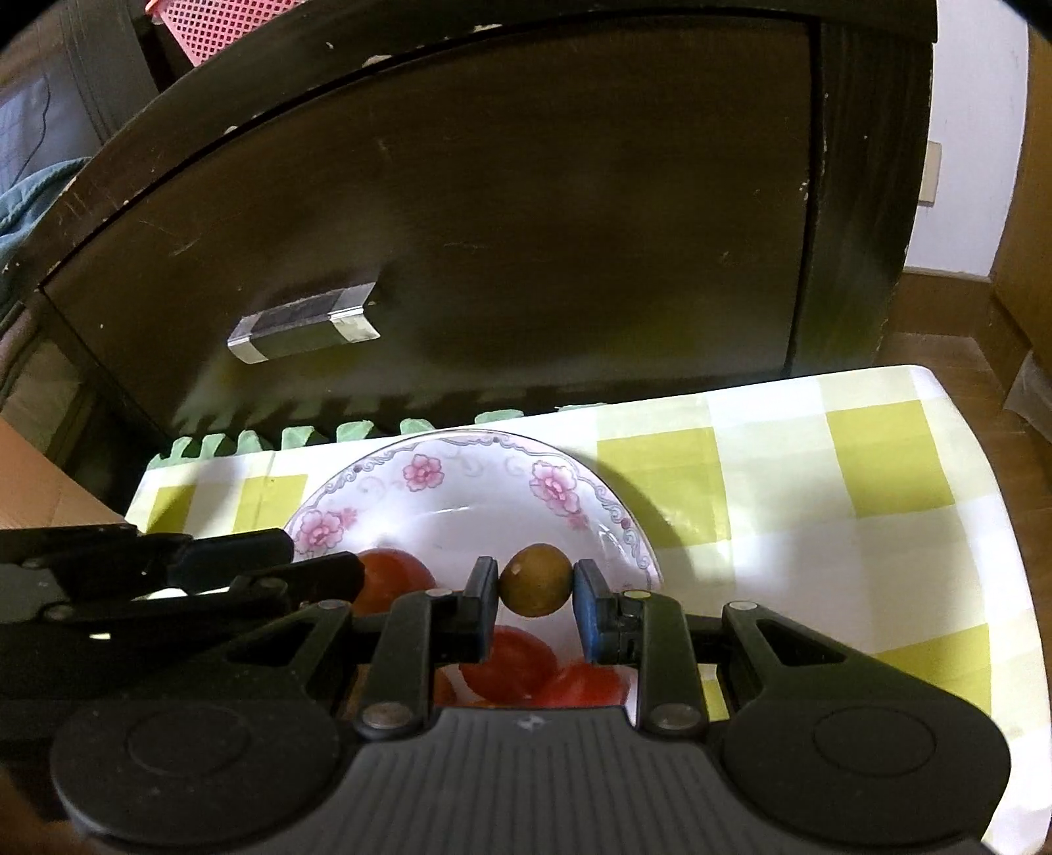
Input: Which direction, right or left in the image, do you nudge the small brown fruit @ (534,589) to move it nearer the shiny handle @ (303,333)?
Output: Left.
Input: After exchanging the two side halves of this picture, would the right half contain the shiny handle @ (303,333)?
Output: Yes.
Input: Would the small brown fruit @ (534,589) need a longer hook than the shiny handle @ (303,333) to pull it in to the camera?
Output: No.
